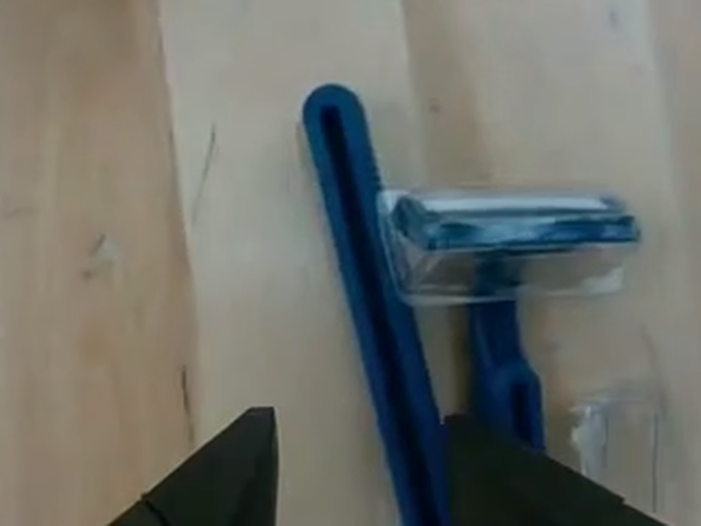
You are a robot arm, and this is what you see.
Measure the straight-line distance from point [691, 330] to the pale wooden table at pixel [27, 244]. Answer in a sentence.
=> The real-world distance between point [691, 330] and the pale wooden table at pixel [27, 244] is approximately 11.7 cm.
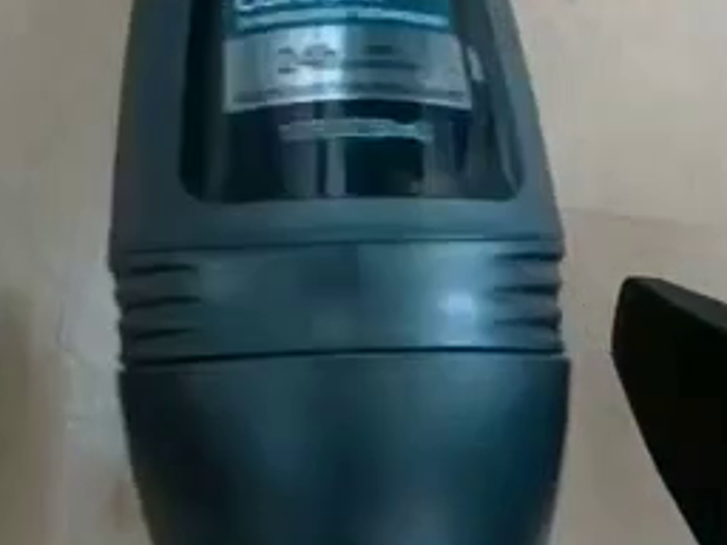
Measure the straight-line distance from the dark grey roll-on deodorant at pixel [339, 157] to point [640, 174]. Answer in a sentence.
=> The real-world distance between the dark grey roll-on deodorant at pixel [339, 157] and point [640, 174] is approximately 6.1 cm.
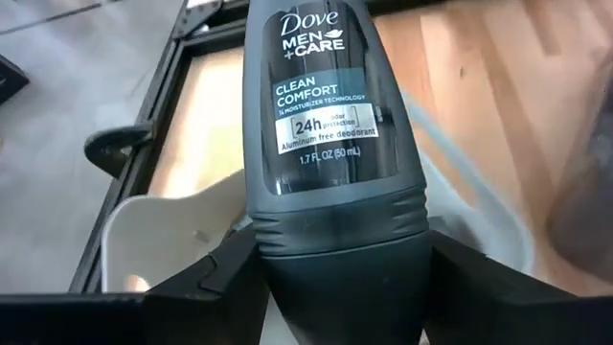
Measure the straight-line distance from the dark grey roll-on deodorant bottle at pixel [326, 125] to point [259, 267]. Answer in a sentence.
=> The real-world distance between the dark grey roll-on deodorant bottle at pixel [326, 125] and point [259, 267] is approximately 4.1 cm.
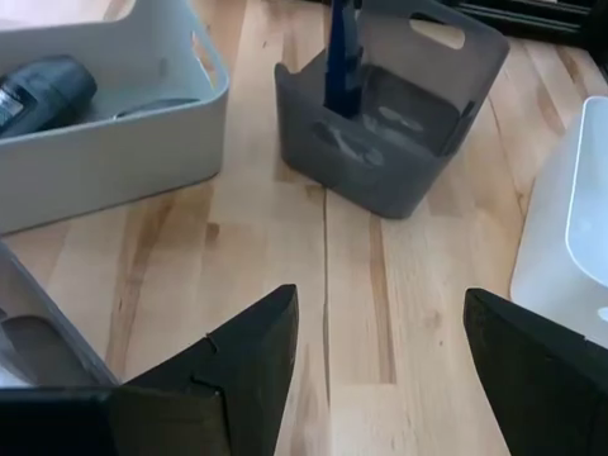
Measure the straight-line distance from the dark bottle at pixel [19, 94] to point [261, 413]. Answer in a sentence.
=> The real-world distance between the dark bottle at pixel [19, 94] and point [261, 413] is approximately 31.1 cm.
